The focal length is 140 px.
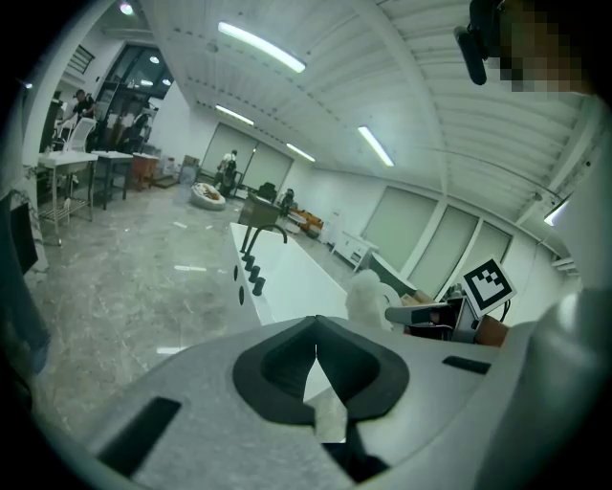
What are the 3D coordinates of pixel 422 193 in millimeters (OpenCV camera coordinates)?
(2880, -1398, 3085)

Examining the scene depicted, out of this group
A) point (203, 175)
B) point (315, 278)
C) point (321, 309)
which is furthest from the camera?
point (203, 175)

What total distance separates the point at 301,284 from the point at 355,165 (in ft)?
14.350

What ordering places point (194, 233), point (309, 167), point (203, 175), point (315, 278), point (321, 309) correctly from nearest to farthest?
point (321, 309), point (315, 278), point (194, 233), point (203, 175), point (309, 167)

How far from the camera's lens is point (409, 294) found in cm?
245.3

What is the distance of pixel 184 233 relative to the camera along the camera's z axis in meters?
1.704

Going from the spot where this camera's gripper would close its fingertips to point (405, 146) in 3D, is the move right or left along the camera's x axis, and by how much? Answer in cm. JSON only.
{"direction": "right", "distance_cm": 182.7}

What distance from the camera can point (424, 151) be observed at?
1964 millimetres

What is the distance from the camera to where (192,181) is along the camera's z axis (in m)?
4.165

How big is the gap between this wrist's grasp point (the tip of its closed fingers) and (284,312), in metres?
1.262

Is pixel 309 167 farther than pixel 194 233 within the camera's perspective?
Yes

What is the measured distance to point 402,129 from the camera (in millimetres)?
1812

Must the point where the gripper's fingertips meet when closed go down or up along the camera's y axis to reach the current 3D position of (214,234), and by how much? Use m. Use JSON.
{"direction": "up", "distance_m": 0.264}

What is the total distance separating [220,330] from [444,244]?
13.687 ft

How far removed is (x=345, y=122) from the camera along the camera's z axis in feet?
7.919

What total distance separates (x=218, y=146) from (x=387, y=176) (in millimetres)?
6253

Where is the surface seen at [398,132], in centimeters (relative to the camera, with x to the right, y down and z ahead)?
(154.9, -203.7, 193.2)

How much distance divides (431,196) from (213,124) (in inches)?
301.72

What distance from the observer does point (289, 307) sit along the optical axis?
1.310 m

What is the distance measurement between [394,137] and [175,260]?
3.825 meters

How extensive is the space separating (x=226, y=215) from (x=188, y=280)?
2.464 metres

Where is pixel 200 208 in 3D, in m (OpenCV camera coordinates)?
(-2.521, -0.914, 2.817)

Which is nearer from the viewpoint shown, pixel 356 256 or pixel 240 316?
pixel 240 316

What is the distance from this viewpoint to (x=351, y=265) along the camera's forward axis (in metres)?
4.017

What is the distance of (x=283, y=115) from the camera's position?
3073 millimetres

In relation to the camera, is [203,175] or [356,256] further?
[203,175]

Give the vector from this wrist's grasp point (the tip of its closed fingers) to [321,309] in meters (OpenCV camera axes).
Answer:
(0.087, 0.458, 1.041)
